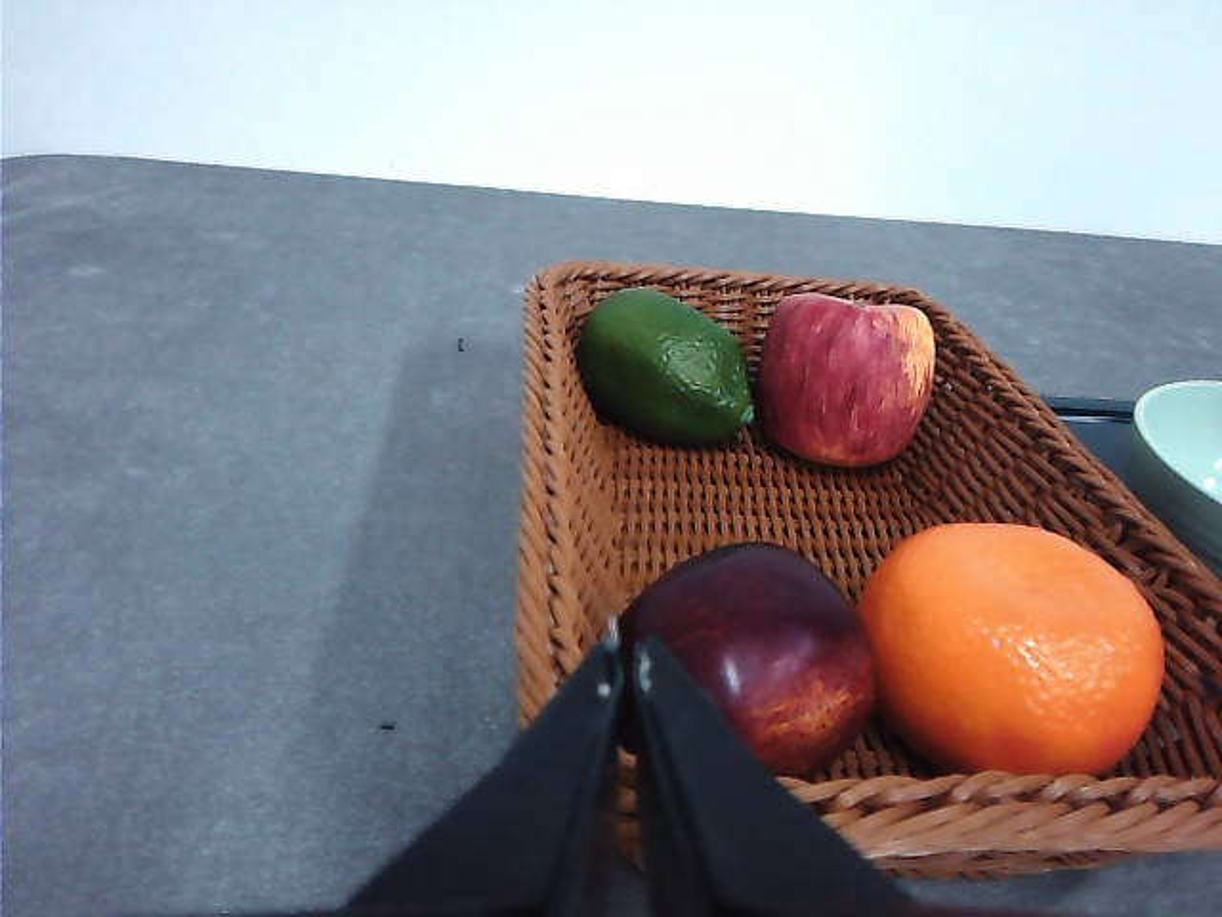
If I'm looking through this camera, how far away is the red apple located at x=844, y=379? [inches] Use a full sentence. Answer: From where the picture was taken, the red apple located at x=844, y=379 is about 13.2 in away.
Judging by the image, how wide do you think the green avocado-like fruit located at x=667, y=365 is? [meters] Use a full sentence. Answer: Width-wise, the green avocado-like fruit located at x=667, y=365 comes in at 0.081 m.
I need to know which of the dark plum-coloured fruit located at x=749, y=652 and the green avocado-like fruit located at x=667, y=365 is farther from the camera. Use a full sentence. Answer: Comparing the green avocado-like fruit located at x=667, y=365 and the dark plum-coloured fruit located at x=749, y=652, the more distant object is the green avocado-like fruit.
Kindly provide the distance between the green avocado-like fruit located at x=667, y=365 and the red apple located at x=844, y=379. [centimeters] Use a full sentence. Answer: Between the green avocado-like fruit located at x=667, y=365 and the red apple located at x=844, y=379, the distance is 7.0 cm.
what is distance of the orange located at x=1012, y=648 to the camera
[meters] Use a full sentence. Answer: Relative to the camera, the orange located at x=1012, y=648 sits at a depth of 0.212 m.
